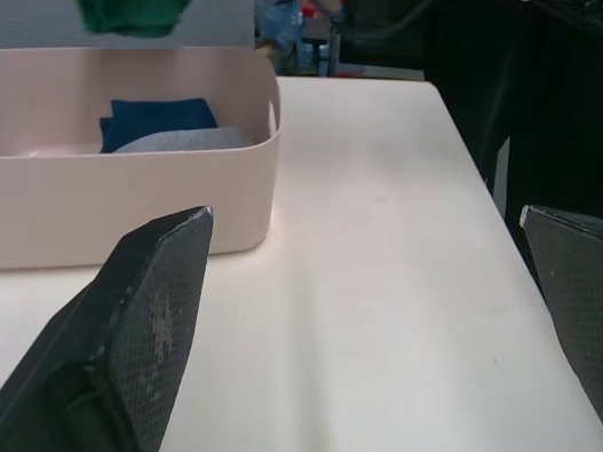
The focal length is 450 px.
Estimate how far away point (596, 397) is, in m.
0.074
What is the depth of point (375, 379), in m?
0.262
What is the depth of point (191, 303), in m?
0.085
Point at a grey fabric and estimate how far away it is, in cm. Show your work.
Location: (219, 137)
Opposite edges: (123, 145), (243, 137)
Size in pixels = √((243 − 123)² + (145 − 137)²) = 120 px
Physical size ≈ 10.4 cm
Depth = focal length × physical size / size in pixels = 450 × 10.4 / 120 = 39.0 cm
